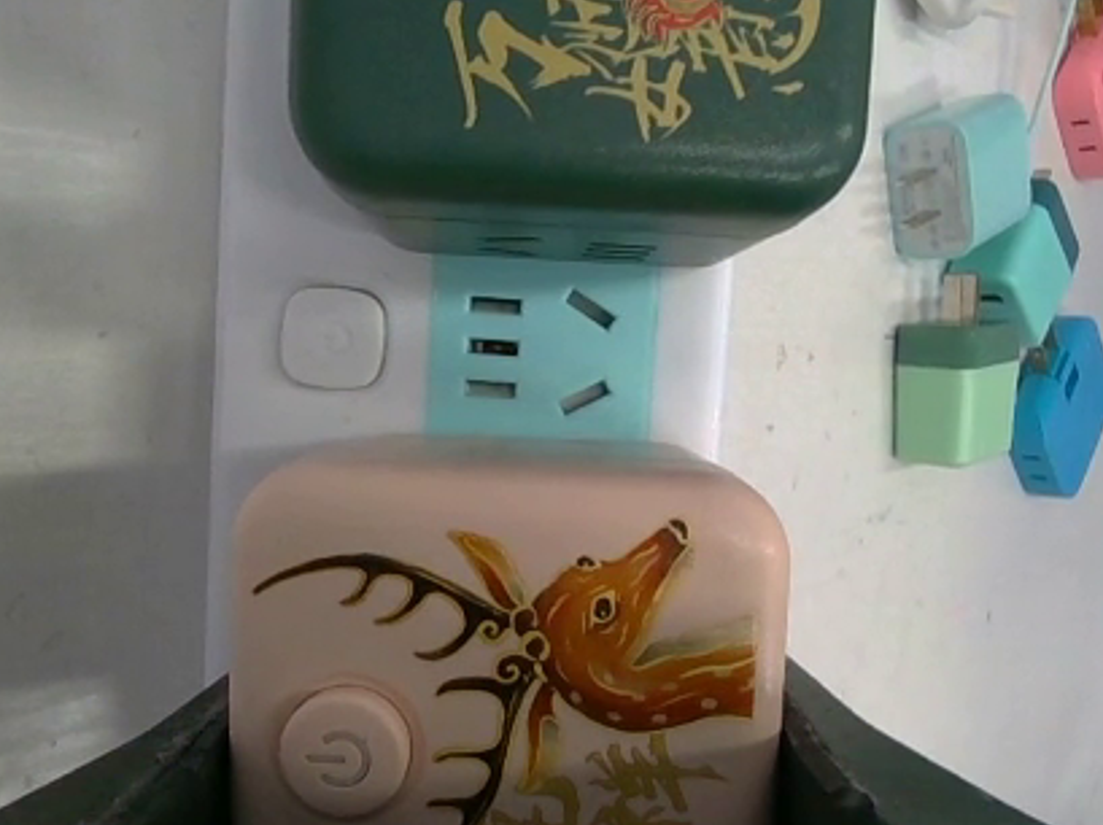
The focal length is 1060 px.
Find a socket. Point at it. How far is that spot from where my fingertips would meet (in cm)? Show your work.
Where the fingertips would meet: pixel (520, 654), depth ~ 14.8 cm
Socket: pixel (540, 349), depth ~ 14.7 cm
Ahead = object depth - fingertip depth = 14.7 - 14.8 = -0.1 cm
Right of the fingertips ~ 0.3 cm
Down from the fingertips ~ -4.3 cm
Straight-line distance = sqrt(ahead**2 + right**2 + down**2) = sqrt((-0.1)**2 + 0.3**2 + (-4.3)**2) = 4.3 cm
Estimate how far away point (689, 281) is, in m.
0.15
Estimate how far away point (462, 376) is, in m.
0.15
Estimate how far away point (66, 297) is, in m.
0.16
